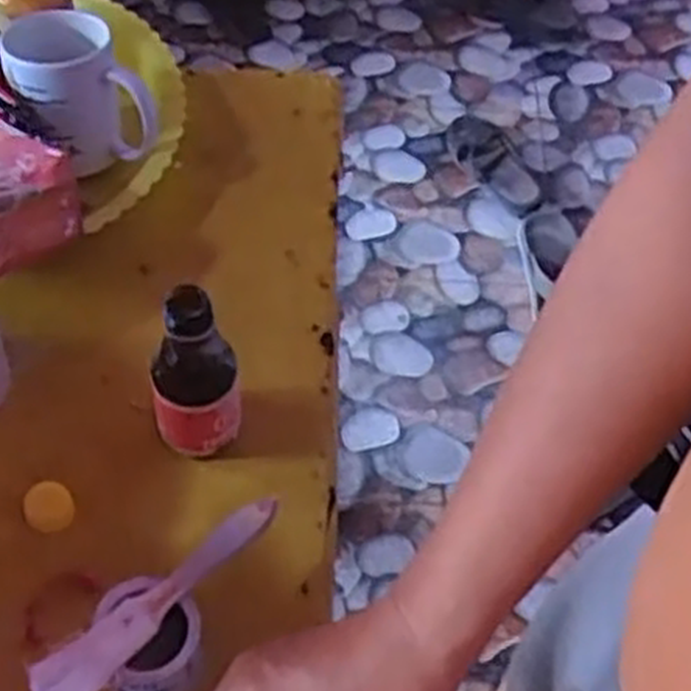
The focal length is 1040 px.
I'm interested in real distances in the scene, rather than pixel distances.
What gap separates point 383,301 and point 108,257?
974mm

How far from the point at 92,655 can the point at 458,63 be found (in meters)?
1.648

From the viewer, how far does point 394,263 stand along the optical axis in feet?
5.630

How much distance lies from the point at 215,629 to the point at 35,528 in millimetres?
133

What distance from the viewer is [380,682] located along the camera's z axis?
0.439 meters

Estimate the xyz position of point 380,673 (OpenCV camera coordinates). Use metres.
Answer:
(0.014, 0.138, 0.439)

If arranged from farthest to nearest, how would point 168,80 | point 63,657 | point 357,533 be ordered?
point 357,533, point 168,80, point 63,657

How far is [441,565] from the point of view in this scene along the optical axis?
446 mm

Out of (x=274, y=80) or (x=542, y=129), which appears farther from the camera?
(x=542, y=129)

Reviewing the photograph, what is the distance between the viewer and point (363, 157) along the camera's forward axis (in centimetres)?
183.5

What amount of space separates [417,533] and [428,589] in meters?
0.999

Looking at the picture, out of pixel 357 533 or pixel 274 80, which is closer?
pixel 274 80

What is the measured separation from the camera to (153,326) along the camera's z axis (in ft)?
2.370

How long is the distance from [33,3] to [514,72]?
53.65 inches

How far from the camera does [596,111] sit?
1.932 metres

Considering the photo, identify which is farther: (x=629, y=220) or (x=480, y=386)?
(x=480, y=386)

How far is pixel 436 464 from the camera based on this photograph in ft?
4.930

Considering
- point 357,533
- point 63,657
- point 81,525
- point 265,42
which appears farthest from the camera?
point 265,42

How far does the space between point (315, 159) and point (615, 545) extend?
1.298 feet

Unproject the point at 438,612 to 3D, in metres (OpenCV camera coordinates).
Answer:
(0.038, 0.112, 0.442)

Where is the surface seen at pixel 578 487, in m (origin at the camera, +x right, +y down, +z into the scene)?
(0.093, 0.057, 0.431)

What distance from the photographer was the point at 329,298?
75.1 centimetres

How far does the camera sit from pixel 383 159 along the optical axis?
184.0 cm
